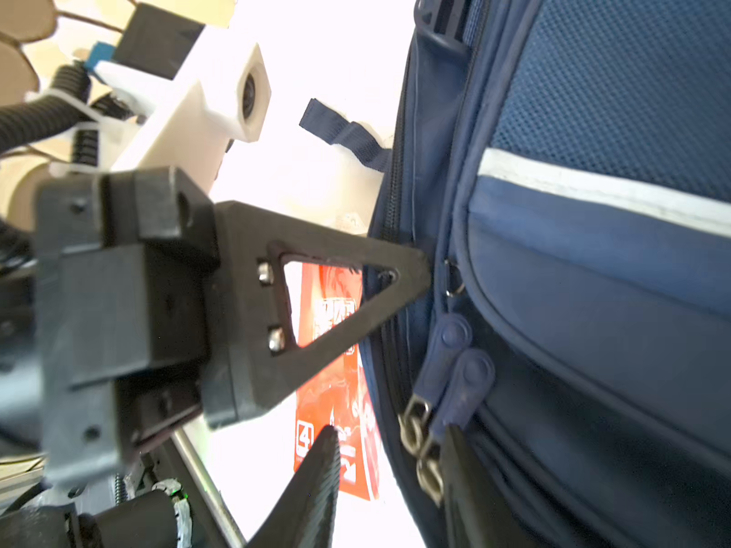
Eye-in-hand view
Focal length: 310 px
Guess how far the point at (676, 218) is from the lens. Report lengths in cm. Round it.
approximately 7cm
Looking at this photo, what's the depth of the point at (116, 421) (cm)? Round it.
approximately 7cm
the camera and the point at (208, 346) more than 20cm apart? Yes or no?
no
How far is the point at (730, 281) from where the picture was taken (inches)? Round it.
approximately 3in
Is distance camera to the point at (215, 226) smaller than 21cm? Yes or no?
yes
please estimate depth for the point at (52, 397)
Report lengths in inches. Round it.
approximately 3in
